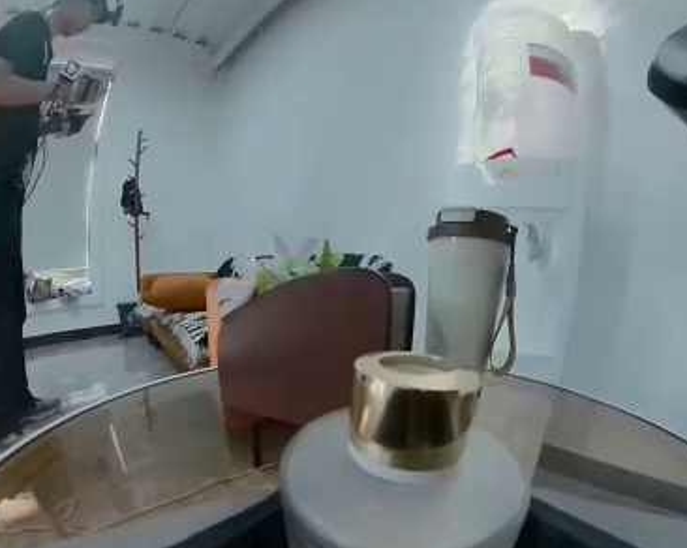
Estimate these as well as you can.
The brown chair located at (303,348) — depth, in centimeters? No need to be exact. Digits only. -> 21
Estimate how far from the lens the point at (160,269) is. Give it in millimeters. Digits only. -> 2587
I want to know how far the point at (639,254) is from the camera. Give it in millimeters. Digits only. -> 525
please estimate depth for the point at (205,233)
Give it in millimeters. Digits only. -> 2816
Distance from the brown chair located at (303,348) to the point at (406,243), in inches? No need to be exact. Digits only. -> 37
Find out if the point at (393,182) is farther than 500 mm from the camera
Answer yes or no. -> yes
